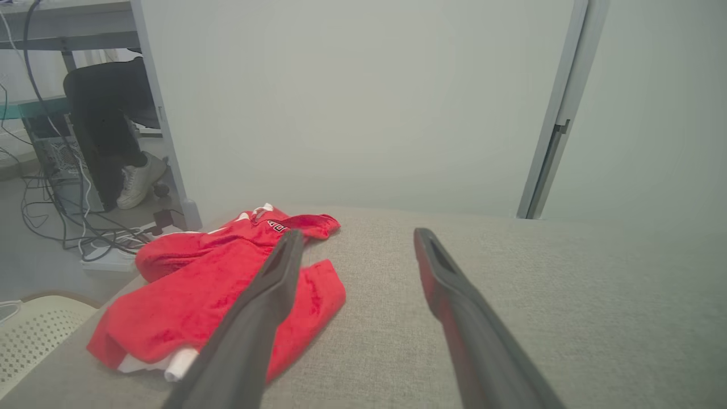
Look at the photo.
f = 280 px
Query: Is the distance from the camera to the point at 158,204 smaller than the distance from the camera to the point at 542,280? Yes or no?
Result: No
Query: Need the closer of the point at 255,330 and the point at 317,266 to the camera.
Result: The point at 255,330
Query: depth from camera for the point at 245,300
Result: 2.8 inches
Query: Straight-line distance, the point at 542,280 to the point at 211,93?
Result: 31.1 inches
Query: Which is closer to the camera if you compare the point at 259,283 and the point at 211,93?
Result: The point at 259,283
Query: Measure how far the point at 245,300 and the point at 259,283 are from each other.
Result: 0.3 inches
